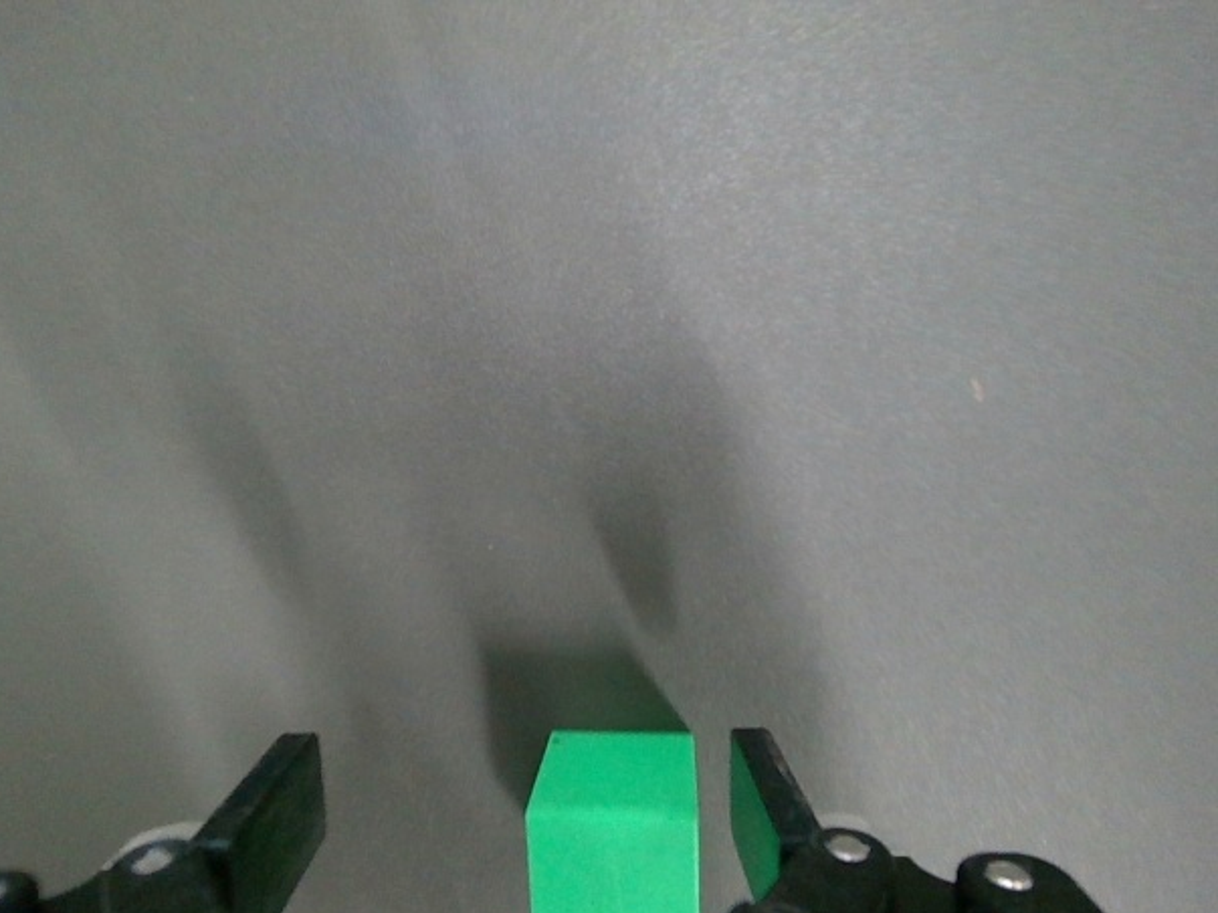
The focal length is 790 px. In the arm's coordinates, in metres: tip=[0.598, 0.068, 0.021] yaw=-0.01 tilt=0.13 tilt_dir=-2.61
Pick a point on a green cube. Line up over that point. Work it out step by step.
Green cube: at (615, 845)
Where the gripper would land: (528, 789)
Gap right in the picture ≈ 0.018 m
Gap up in the picture ≈ -0.007 m
Picture right, in the arm's axes = (cos(yaw), sin(yaw)) = (cos(-0.01), sin(-0.01)) = (1.000, -0.010)
Picture up, in the arm's axes = (-sin(yaw), cos(yaw)) = (0.010, 1.000)
Move = gap right × picture right + gap up × picture up = 0.018 × (1.000, -0.010) + (-0.007) × (0.010, 1.000) = (0.018, -0.007) m
Goal = tip + move = (0.598, 0.068) + (0.018, -0.007) = (0.616, 0.061) m
Length of the move = √(0.018² + (-0.007)²) = 0.019 m
Lined up before moving (within 0.02 m)? 0.019 < 0.02, so yes
